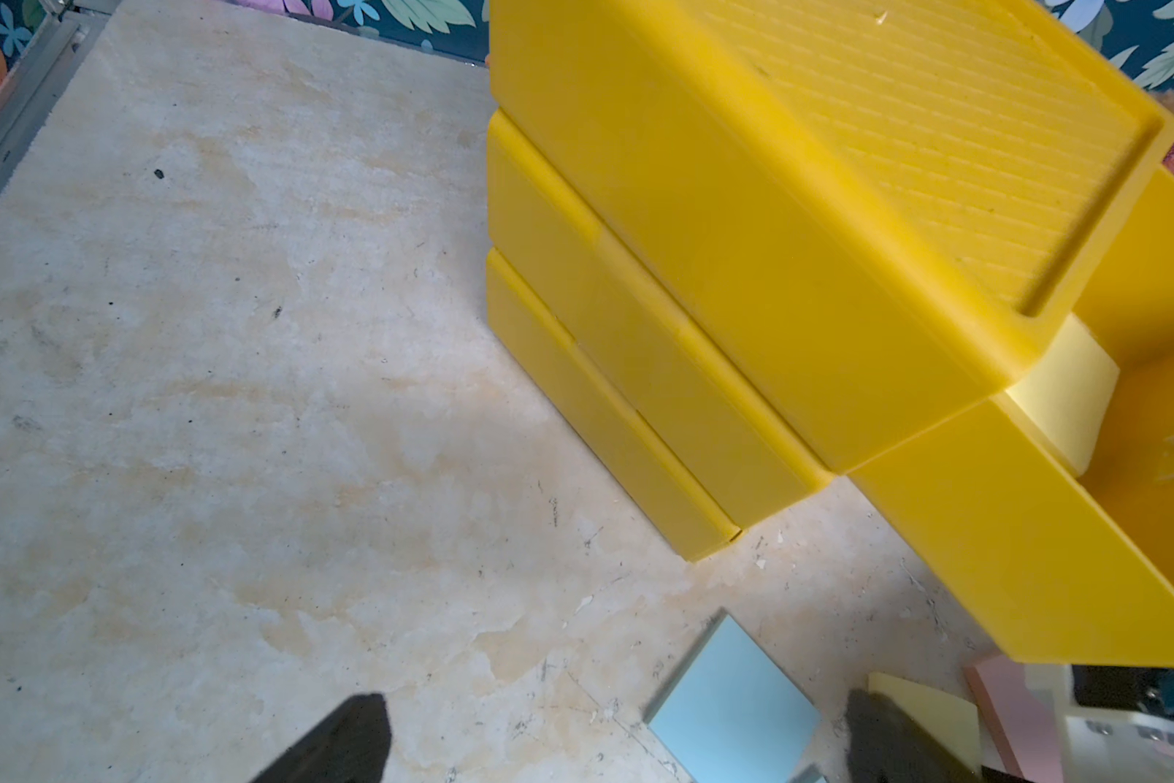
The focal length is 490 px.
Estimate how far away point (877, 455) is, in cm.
16.0
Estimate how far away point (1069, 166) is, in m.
0.165
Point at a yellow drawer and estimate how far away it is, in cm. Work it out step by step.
Pixel: (733, 442)
Endpoints: (488, 172), (789, 505)
Size in pixels = √((789 − 488)² + (505 − 172)²) = 449 px
Physical size ≈ 18.9 cm
Distance from the camera = focal length × physical size ÷ size in pixels = 490 × 18.9 ÷ 449 = 20.6 cm
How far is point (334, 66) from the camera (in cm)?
39.8
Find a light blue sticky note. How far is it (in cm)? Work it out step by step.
Pixel: (733, 722)
Endpoints: (689, 772), (789, 680)
Size in pixels = √((789 − 689)² + (772 − 680)²) = 136 px
Physical size ≈ 7.6 cm
Distance from the camera = focal length × physical size ÷ size in pixels = 490 × 7.6 ÷ 136 = 27.4 cm
